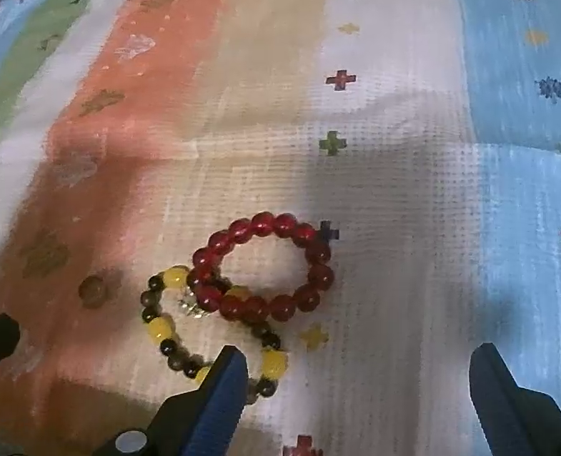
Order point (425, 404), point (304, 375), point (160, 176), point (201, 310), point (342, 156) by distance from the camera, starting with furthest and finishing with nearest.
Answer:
point (160, 176) → point (342, 156) → point (201, 310) → point (304, 375) → point (425, 404)

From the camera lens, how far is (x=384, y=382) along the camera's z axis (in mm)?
192

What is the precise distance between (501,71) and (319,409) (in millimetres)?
242

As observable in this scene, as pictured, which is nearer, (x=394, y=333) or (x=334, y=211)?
(x=394, y=333)

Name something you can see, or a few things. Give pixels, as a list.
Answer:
- red bracelet (264, 275)

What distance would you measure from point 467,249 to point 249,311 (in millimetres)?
117

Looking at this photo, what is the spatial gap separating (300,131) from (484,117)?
114mm

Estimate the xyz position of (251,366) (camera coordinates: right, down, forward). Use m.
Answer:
(-0.016, 0.068, 0.212)

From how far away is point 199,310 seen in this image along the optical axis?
0.231 metres

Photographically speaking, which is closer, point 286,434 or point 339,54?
point 286,434

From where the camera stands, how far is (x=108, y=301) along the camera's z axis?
24.6 centimetres

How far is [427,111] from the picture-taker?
25.2 centimetres

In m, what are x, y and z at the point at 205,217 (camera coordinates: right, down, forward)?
(-0.045, -0.006, 0.258)

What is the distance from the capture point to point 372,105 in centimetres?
26.4

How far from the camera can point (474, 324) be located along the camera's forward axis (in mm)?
192

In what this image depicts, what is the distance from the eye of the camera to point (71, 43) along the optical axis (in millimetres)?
386

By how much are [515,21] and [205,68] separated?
24.1cm

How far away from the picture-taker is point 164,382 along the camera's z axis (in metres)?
0.217
